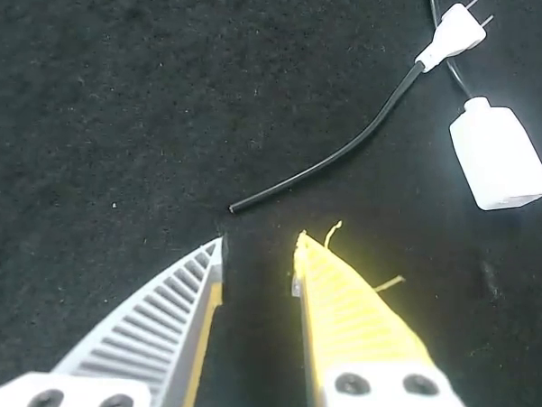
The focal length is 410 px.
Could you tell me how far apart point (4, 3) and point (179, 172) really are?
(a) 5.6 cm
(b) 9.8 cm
(b) 9.8 cm
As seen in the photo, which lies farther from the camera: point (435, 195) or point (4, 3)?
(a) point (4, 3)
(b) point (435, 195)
(b) point (435, 195)
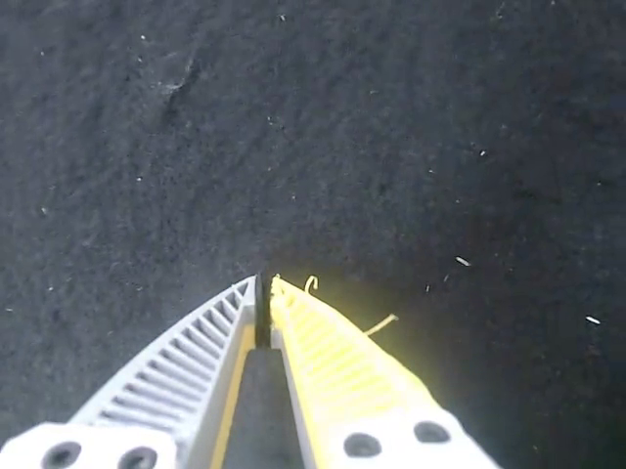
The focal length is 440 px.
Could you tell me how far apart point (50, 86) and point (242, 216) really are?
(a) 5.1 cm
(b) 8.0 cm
(b) 8.0 cm
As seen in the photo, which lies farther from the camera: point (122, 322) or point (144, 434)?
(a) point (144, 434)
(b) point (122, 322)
(b) point (122, 322)
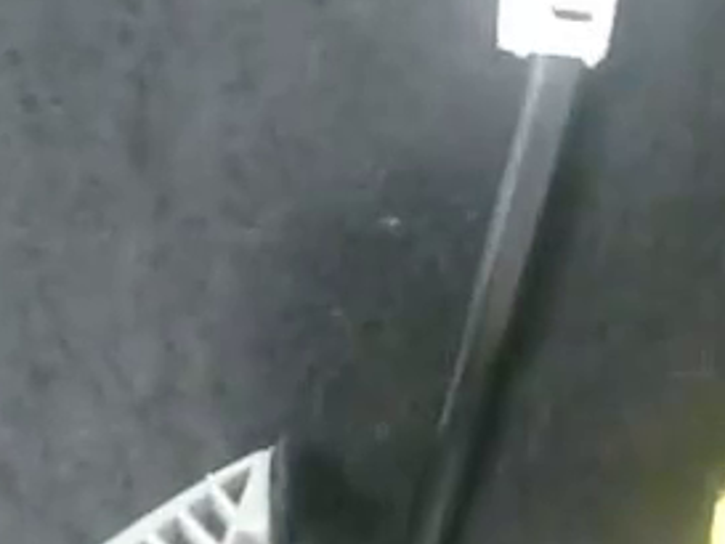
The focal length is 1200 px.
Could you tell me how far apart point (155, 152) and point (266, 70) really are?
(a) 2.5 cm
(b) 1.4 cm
(b) 1.4 cm
